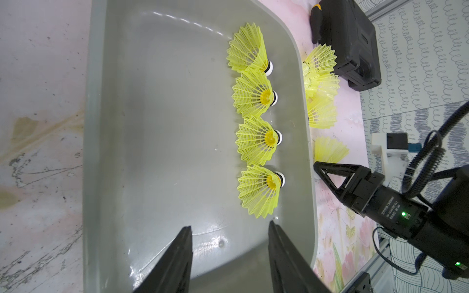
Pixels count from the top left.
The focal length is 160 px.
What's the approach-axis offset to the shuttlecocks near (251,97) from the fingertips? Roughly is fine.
20cm from the fingertips.
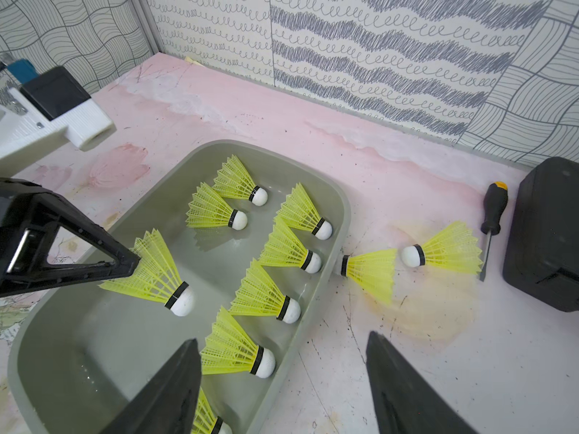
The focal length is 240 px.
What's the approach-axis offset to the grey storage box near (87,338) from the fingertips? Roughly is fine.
13cm from the fingertips.
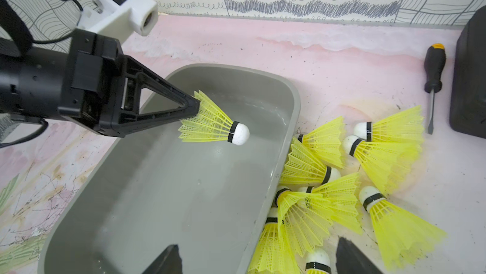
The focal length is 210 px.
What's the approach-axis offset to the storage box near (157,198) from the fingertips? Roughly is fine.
18cm from the fingertips.
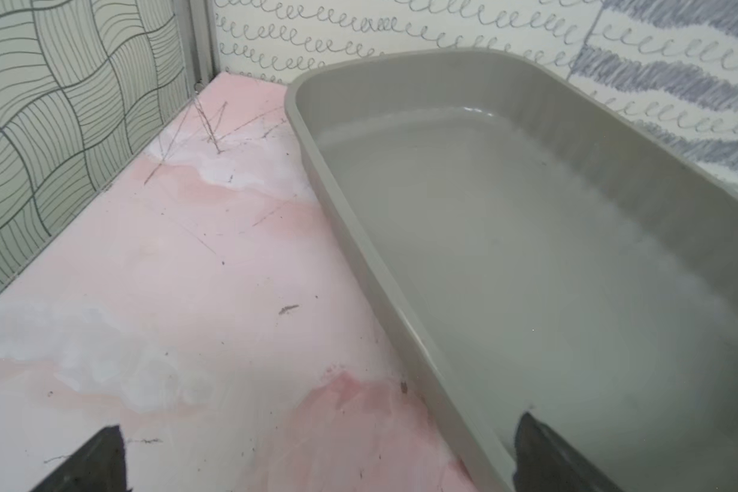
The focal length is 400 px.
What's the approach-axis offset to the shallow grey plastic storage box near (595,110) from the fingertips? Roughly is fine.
27cm from the fingertips.
